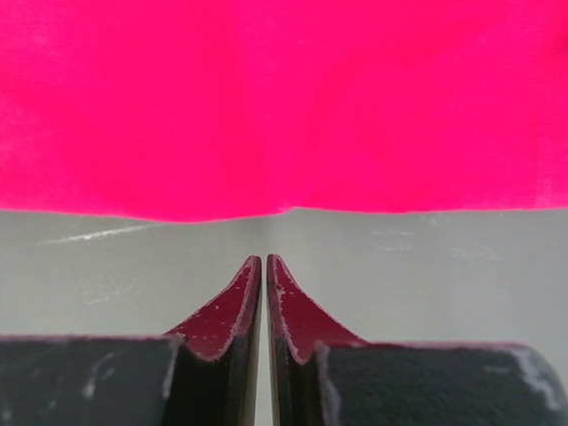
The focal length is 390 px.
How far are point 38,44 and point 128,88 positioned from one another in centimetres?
4.1

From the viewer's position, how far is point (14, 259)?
20.1 centimetres

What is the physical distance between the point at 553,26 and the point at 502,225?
0.091 meters

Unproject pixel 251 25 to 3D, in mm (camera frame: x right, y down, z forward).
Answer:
(-14, -78, 161)

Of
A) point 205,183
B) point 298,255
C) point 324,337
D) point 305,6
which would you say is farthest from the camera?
point 298,255

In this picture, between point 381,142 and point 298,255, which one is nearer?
point 381,142

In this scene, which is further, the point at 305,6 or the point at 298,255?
the point at 298,255

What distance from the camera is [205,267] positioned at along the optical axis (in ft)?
0.668

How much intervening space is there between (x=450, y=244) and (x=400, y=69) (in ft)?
0.303

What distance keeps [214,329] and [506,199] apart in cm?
15.9

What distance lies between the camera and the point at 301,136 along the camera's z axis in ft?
0.575

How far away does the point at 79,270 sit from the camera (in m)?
0.204

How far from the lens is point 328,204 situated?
0.183m

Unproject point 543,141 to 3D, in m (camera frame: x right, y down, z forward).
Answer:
(0.114, -0.032, 0.173)

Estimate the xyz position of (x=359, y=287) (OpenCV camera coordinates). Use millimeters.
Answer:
(40, 40, 209)

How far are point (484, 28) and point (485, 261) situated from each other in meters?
0.113

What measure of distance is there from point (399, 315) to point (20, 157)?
206 mm

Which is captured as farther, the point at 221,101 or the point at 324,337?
the point at 221,101

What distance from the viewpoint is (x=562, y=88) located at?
16.8 cm

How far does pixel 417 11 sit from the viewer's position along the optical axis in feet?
0.508

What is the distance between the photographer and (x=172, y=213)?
0.599ft

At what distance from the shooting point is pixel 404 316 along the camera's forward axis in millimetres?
215

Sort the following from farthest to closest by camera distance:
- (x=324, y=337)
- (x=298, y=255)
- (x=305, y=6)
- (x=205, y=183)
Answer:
(x=298, y=255), (x=205, y=183), (x=305, y=6), (x=324, y=337)
